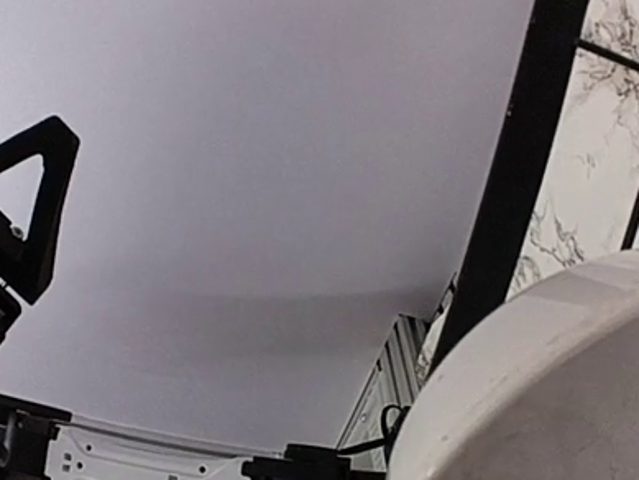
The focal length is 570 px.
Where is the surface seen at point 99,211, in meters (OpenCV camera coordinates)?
(-0.216, -0.027, 0.527)

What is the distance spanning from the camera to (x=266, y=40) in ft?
1.464

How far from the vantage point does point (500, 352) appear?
0.077 m

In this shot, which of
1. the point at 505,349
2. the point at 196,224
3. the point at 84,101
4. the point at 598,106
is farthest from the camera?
the point at 196,224

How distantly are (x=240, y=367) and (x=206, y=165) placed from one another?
0.260 metres

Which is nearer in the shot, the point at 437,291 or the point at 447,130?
the point at 447,130

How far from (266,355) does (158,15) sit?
1.274 feet

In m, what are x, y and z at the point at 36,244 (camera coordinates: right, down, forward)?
(-0.113, 0.002, 0.209)

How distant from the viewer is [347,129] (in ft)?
1.618

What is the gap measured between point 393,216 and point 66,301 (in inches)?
14.50

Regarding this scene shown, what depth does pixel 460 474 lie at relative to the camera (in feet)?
0.406

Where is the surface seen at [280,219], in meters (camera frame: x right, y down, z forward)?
(-0.038, -0.020, 0.542)

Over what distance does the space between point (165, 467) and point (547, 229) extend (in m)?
0.352

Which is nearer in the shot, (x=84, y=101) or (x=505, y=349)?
(x=505, y=349)

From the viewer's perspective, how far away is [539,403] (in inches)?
4.82

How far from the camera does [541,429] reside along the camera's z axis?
0.409 ft

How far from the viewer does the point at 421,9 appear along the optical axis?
43.7 centimetres

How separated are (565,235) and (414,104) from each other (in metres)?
0.195

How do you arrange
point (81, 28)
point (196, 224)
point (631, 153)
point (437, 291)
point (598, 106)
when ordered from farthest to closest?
1. point (437, 291)
2. point (196, 224)
3. point (81, 28)
4. point (598, 106)
5. point (631, 153)

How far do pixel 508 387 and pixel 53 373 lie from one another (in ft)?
2.312

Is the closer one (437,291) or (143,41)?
(143,41)

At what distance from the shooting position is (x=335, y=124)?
49.1 centimetres

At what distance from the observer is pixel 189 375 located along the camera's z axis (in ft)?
2.154
